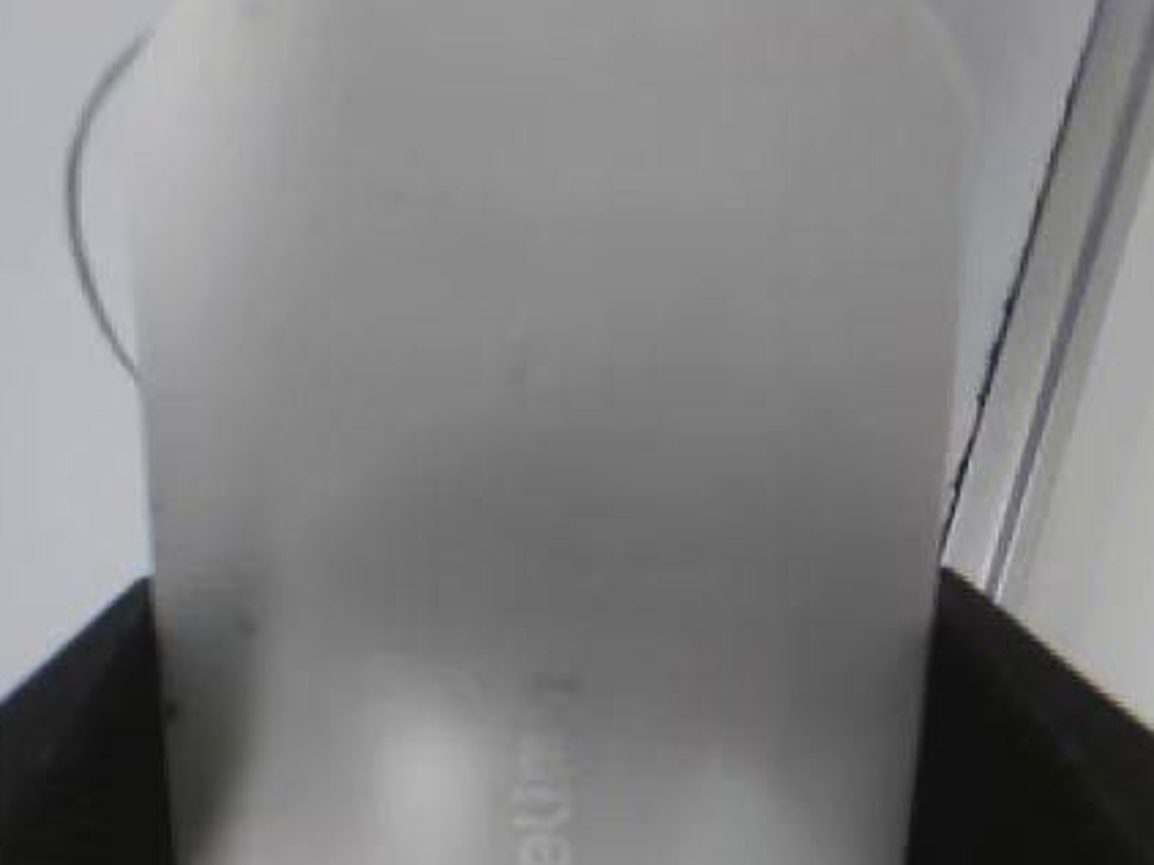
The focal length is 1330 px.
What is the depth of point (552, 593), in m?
0.104
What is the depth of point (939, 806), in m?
0.102
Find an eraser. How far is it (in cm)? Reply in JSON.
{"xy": [536, 487], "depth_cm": 10.2}
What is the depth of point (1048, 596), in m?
0.261
